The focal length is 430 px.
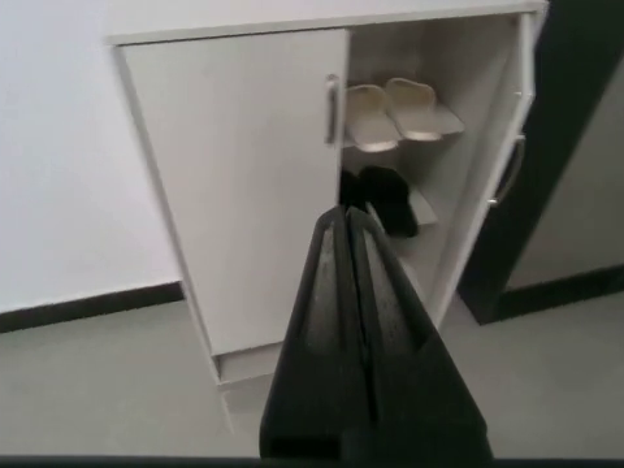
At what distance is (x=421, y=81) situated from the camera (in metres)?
0.809

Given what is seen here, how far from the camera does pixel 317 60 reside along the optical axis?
47.6 centimetres

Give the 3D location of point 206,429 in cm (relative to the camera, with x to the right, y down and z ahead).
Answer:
(-21.9, 40.3, 87.1)

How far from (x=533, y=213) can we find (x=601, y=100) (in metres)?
0.230

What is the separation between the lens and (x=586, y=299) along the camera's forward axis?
3.679 ft

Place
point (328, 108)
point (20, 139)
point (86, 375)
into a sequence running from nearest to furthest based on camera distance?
1. point (328, 108)
2. point (20, 139)
3. point (86, 375)

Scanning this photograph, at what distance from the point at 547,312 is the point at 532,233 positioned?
1.245 feet

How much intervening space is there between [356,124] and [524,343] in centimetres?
73.6

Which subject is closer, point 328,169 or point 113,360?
point 328,169

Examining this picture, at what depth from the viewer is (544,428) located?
2.970 ft

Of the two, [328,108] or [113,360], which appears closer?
[328,108]

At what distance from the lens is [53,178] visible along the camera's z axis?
783 millimetres

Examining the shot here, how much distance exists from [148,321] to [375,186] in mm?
631

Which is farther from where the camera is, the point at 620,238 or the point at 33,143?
the point at 620,238

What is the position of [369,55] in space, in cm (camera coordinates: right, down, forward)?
(10.4, -32.5, 77.8)

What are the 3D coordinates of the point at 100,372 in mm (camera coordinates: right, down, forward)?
(-473, 310, 945)

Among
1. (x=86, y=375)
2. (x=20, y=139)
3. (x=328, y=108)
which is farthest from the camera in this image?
(x=86, y=375)

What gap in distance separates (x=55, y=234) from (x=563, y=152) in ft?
3.186

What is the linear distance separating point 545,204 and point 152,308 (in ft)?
2.955

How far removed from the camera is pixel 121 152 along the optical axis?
0.781 meters

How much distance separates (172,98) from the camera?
45.9 cm

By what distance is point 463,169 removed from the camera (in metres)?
0.705

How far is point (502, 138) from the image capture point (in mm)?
599
